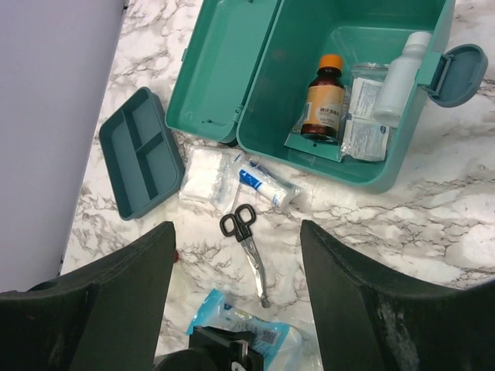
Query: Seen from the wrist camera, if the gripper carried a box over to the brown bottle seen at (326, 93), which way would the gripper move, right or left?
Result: right
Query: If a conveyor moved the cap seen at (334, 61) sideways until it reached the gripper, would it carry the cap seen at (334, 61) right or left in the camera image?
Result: left
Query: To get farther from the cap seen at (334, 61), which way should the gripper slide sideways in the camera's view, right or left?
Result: left
